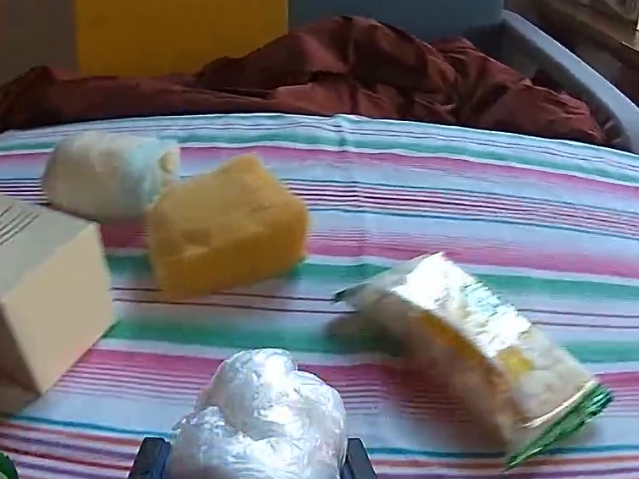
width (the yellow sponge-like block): 0.070 m
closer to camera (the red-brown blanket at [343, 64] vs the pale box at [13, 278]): The pale box
